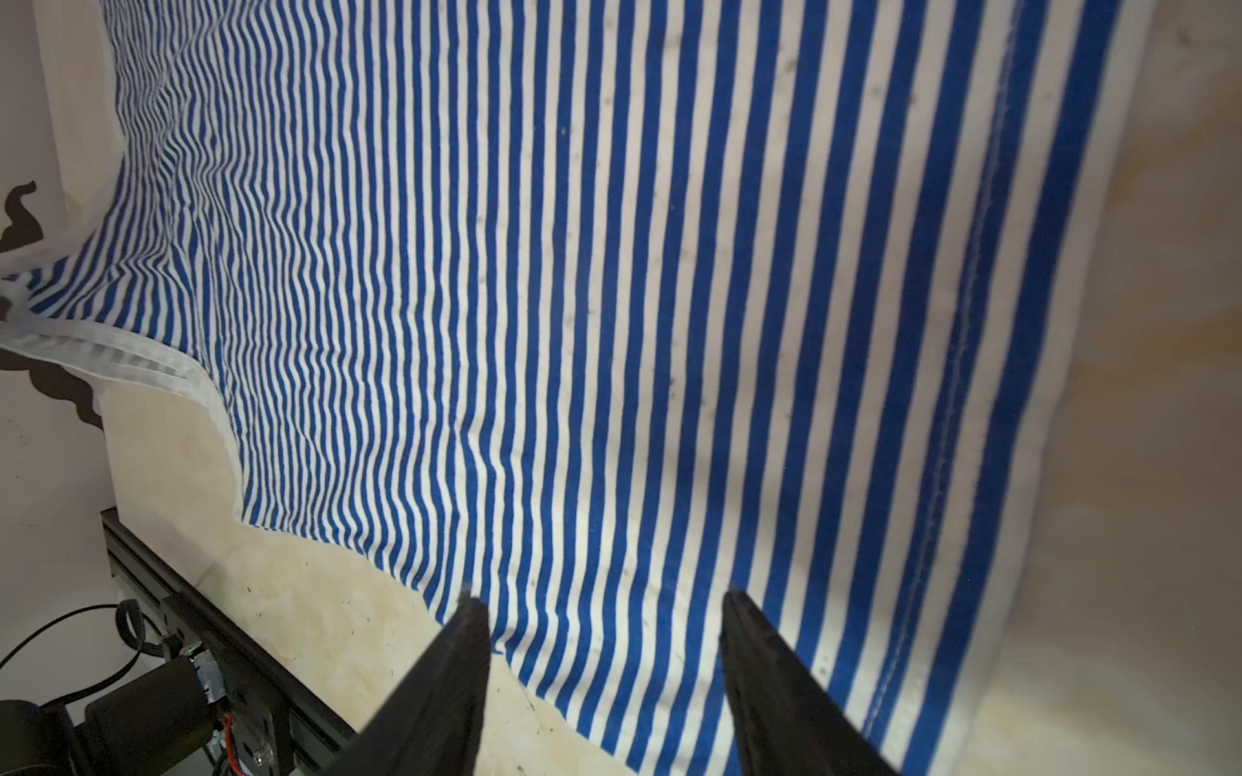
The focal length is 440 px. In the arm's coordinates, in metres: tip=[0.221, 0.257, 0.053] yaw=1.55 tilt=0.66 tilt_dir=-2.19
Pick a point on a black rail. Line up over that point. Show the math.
Black rail: at (201, 605)
Spot straight below the gripper: (672, 541)
Offset right in the picture ≈ -0.403 m
Offset up in the picture ≈ -0.156 m
Picture right, in the arm's axes = (cos(yaw), sin(yaw)) = (cos(1.55), sin(1.55)) = (0.021, 1.000)
Picture up, in the arm's axes = (-sin(yaw), cos(yaw)) = (-1.000, 0.021)
Move = offset right · picture right + offset up · picture up = -0.403 · (0.021, 1.000) + (-0.156) · (-1.000, 0.021) = (0.148, -0.406) m
Target = tip + move = (0.221, 0.257) + (0.148, -0.406) = (0.369, -0.149) m
Distance to move = √(0.148² + (-0.406)²) = 0.432 m
Lined up to begin with (within 0.02 m)? 0.432 ≥ 0.02, so no
